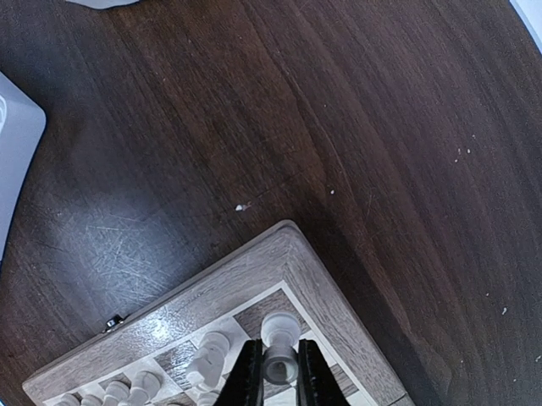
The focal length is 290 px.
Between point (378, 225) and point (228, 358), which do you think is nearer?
point (228, 358)

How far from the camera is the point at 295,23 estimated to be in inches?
6.03

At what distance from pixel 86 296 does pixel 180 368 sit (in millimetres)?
87

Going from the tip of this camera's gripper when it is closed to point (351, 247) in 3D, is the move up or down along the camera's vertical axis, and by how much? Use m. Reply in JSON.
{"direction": "up", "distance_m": 0.027}

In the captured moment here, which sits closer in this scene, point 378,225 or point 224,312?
point 224,312

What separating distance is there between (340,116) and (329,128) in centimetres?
1.0

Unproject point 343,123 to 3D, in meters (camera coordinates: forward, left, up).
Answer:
(0.159, -0.039, 0.044)

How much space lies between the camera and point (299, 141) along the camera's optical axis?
0.159 meters

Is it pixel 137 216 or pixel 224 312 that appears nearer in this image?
pixel 224 312

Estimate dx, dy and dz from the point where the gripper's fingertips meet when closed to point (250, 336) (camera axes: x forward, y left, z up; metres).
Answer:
(0.051, 0.015, -0.018)

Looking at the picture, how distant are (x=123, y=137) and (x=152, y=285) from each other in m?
0.095

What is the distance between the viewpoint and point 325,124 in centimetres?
15.9

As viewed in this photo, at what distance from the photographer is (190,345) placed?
0.144 metres

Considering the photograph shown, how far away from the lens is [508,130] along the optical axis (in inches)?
6.28

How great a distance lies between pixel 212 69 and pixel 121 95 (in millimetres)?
61

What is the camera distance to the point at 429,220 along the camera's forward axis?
0.538ft

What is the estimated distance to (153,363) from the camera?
0.145 meters

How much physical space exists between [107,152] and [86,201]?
0.036 meters

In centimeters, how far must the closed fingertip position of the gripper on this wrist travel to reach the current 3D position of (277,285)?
5.0

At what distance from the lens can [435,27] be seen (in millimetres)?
153

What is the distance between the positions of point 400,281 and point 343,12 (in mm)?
176

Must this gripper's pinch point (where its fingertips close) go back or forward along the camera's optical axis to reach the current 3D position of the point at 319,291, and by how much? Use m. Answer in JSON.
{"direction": "forward", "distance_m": 0.049}

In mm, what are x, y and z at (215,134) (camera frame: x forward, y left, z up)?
(159, 34, 38)

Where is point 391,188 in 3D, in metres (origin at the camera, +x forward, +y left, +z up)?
(0.162, -0.069, 0.008)

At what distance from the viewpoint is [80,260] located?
0.164 m
